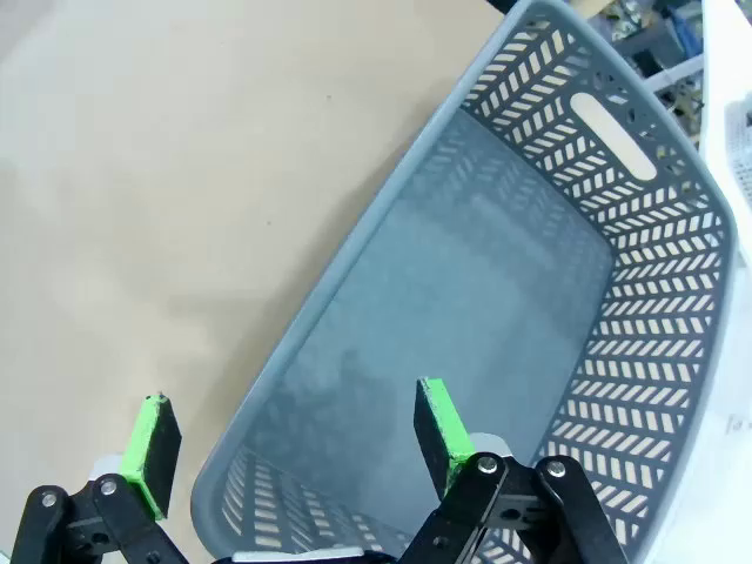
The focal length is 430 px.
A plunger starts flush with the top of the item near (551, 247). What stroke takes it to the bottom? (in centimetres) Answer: 11.8 centimeters
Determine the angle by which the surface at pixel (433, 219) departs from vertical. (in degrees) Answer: 90°
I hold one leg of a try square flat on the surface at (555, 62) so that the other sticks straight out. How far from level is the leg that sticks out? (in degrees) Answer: 3°
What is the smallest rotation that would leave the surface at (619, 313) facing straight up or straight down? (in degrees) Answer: 89°
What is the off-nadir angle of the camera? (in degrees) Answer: 20°
